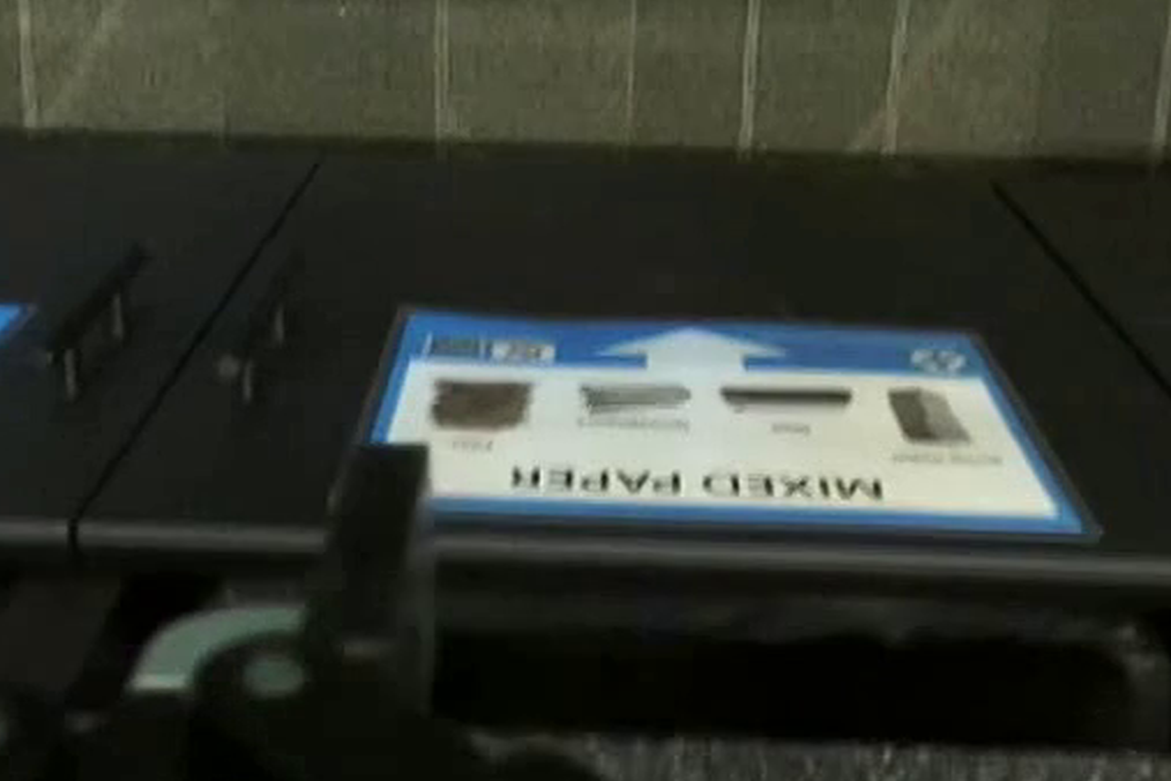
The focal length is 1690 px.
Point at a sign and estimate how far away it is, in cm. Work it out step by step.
Pixel: (650, 421)
Edges: (378, 411), (1031, 434)
Apparent span = sqrt((1031 - 378)^2 + (434 - 411)^2) = 653 px
Physical span: about 28.2 cm
Distance = focal length * physical span / apparent span = 1690 * 28.2 / 653 = 73.0 cm
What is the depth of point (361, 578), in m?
0.126
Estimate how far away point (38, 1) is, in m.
1.250
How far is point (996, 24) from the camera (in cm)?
122.5
